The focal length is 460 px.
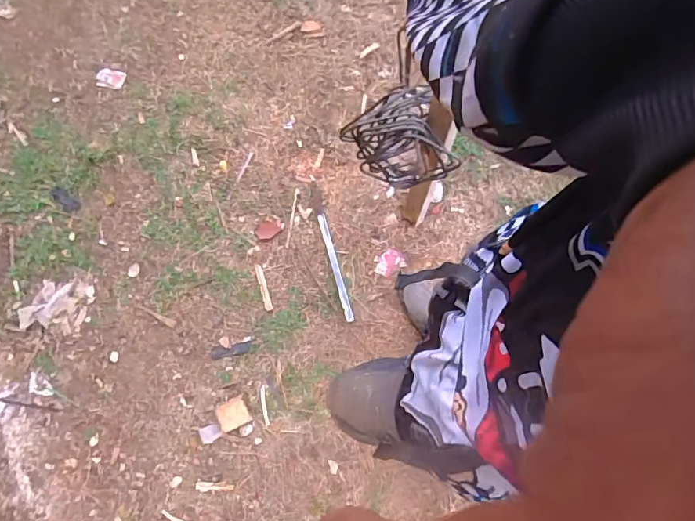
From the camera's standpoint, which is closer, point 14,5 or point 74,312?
point 74,312

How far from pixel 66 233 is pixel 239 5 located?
3.055 ft

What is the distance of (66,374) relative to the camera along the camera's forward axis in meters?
1.278

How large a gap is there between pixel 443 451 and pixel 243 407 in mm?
919

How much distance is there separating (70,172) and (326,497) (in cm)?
123.3

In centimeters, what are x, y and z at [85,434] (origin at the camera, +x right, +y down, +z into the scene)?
(-72.5, 48.0, 124.3)

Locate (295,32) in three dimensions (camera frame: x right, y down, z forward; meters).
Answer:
(-0.177, -0.763, 1.533)

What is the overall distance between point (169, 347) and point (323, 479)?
56.7cm

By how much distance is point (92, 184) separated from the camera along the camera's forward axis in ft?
4.628

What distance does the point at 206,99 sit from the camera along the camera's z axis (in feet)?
4.865

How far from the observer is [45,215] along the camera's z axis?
4.550 ft

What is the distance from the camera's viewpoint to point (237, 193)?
1.432m

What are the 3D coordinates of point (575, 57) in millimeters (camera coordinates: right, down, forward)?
(37, -33, 76)

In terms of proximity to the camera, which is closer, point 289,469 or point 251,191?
point 289,469

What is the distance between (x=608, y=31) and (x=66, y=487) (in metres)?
1.528

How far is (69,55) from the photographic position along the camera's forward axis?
57.42 inches

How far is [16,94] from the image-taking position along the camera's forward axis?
4.775 ft

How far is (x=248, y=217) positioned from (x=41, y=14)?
976 mm

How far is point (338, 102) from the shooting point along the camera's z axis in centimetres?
149.2

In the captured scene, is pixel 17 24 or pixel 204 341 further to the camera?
pixel 17 24

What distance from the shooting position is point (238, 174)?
1.443 m
